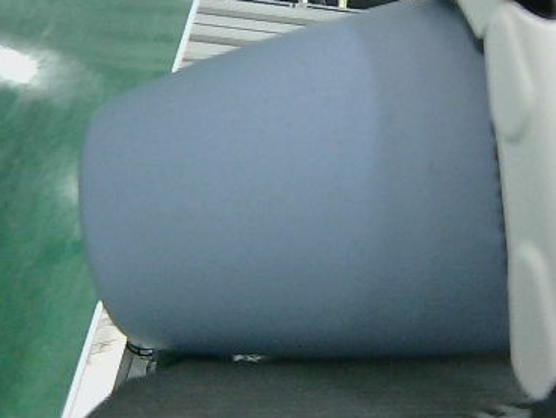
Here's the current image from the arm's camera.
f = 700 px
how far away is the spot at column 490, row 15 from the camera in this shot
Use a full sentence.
Looking through the camera, the spot at column 490, row 15 is about 9.0 cm away.

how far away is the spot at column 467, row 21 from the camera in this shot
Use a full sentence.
Looking through the camera, the spot at column 467, row 21 is about 10.4 cm away.

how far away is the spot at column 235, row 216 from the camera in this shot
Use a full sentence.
Looking through the camera, the spot at column 235, row 216 is about 10.7 cm away.

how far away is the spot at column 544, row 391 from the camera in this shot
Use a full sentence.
Looking through the camera, the spot at column 544, row 391 is about 7.6 cm away.

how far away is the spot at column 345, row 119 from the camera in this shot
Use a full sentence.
Looking through the camera, the spot at column 345, row 119 is about 10.3 cm away.

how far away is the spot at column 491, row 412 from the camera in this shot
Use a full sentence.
Looking through the camera, the spot at column 491, row 412 is about 8.5 cm away.

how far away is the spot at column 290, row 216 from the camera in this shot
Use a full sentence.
The depth at the spot at column 290, row 216 is 10.3 cm.

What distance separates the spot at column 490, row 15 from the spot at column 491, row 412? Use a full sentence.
A straight line from the spot at column 490, row 15 to the spot at column 491, row 412 would be 5.1 cm long.

